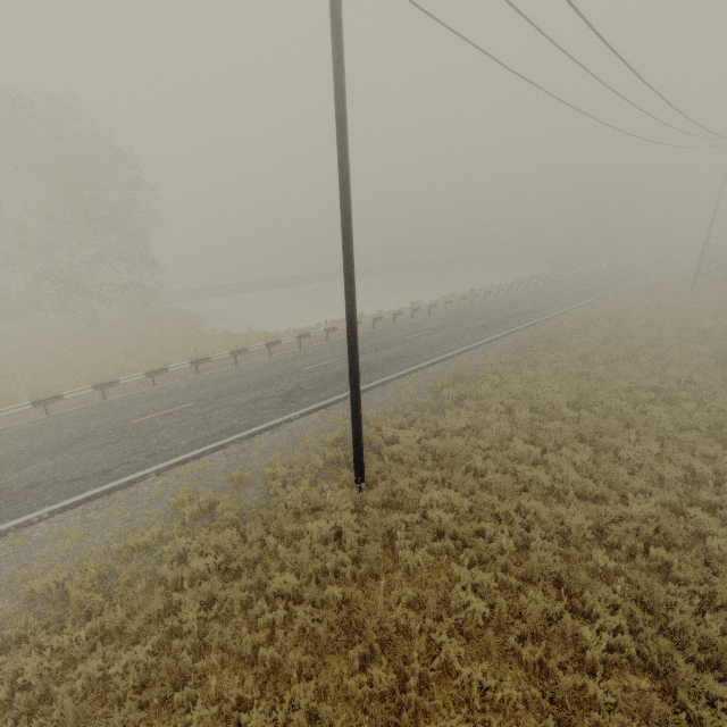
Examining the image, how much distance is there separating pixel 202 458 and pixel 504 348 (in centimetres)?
1634

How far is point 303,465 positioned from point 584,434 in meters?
8.91

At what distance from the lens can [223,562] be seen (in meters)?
7.95

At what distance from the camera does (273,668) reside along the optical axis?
234 inches

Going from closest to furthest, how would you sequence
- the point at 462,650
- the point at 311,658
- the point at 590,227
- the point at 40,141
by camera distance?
the point at 462,650, the point at 311,658, the point at 40,141, the point at 590,227

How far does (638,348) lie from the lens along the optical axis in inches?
699

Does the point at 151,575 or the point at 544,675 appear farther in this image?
the point at 151,575

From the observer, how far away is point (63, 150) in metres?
25.8

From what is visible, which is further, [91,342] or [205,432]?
[91,342]

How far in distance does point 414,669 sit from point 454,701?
2.25ft

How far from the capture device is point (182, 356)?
68.6ft

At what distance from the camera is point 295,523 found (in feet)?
27.7

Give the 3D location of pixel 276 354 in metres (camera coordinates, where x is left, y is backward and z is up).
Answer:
(4.98, -20.84, 0.49)

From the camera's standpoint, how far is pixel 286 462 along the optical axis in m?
11.0

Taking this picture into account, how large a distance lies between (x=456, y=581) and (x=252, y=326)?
26.8 meters

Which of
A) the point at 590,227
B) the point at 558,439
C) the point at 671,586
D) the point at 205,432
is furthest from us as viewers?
the point at 590,227

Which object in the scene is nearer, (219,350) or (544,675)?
(544,675)

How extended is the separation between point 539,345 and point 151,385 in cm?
1970

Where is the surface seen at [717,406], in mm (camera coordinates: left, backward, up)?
(-12442, -12781, -1498)

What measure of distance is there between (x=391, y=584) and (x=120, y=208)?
1259 inches

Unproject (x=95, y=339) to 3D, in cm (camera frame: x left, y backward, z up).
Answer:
(1936, -2631, 177)

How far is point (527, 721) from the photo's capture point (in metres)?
5.03
